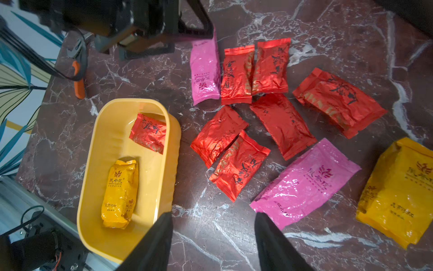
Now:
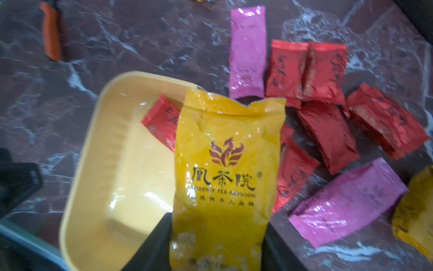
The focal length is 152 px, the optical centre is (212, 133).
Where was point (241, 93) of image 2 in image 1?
[201, 98]
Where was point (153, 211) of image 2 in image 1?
[143, 202]
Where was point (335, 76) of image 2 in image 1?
[275, 68]
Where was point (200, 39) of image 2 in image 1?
[172, 62]
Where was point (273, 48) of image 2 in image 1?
[226, 55]
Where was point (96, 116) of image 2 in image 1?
[96, 132]
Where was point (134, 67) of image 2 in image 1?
[128, 93]
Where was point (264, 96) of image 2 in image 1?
[219, 98]
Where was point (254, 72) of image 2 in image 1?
[208, 80]
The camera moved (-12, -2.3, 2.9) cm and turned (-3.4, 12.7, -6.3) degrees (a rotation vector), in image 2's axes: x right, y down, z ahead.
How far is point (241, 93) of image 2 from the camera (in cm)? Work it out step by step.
Same point in image 1: (201, 98)
Lens distortion: small
With the camera's turn undone = (201, 98) rotated by (3.4, -12.7, 6.3) degrees = (170, 84)
Parallax in x = 170 − 241 = -71 px
Pixels from centre = 170 − 212 = -42 px
Depth = (focal length × move right − pixels from centre × move ahead) ÷ parallax = (152 × (-12) − (-42) × 2.9) ÷ (-71) = (-1824 − (-121.8)) ÷ (-71) = -1702.2 ÷ (-71) = 24.0 cm
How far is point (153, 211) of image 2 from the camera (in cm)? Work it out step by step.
Same point in image 1: (143, 202)
Lens distortion: small, but non-square pixels can throw off triangulation
Depth ≈ 24.2 cm
